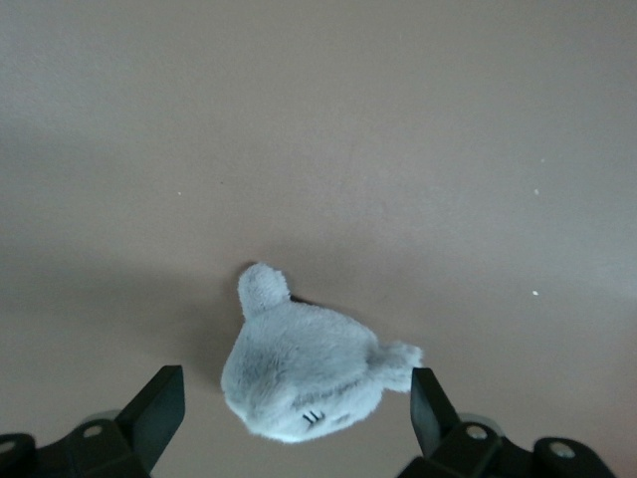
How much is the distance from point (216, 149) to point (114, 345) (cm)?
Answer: 13.2
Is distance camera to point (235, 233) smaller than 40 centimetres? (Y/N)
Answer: Y
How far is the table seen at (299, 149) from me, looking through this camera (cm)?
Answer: 24.3
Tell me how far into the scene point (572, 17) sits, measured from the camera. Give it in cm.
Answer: 28.4
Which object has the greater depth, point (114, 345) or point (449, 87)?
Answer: point (449, 87)
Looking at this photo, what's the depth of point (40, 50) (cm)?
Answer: 19.8
